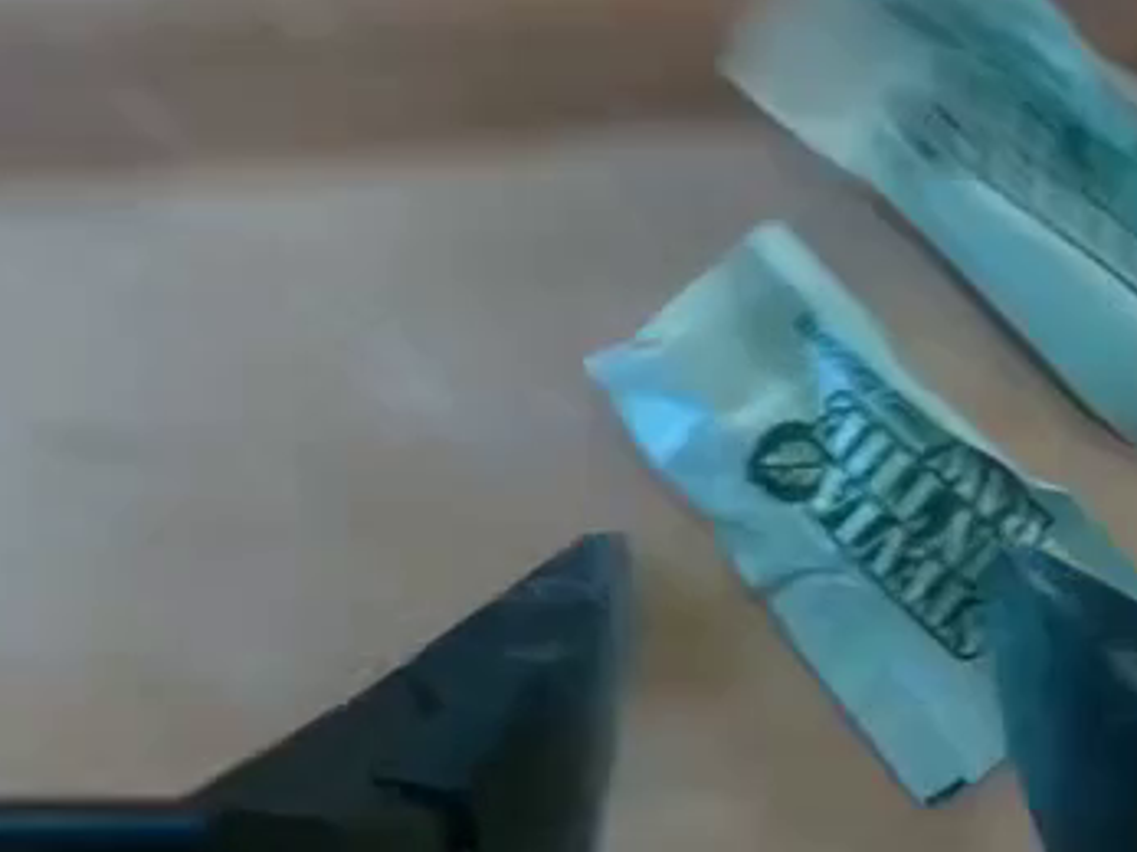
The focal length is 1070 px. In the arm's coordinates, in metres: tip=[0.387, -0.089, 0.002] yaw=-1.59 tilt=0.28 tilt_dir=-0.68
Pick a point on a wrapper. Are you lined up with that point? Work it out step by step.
Wrapper: pixel (905, 509)
Going straight down, the gripper lands at: (820, 598)
Error right in the picture ≈ 0.008 m
Error up in the picture ≈ 0.010 m
Picture right, in the arm's axes = (cos(yaw), sin(yaw)) = (cos(-1.59), sin(-1.59)) = (-0.019, -1.000)
Picture up, in the arm's axes = (-sin(yaw), cos(yaw)) = (1.000, -0.019)
Move = error right · picture right + error up · picture up = 0.008 · (-0.019, -1.000) + 0.010 · (1.000, -0.019) = (0.010, -0.008) m
New position = tip + move = (0.387, -0.089) + (0.010, -0.008) = (0.397, -0.097) m
Length of the move = √(0.010² + (-0.008)²) = 0.013 m
Lined up (within 0.02 m)? 0.013 < 0.02, so yes
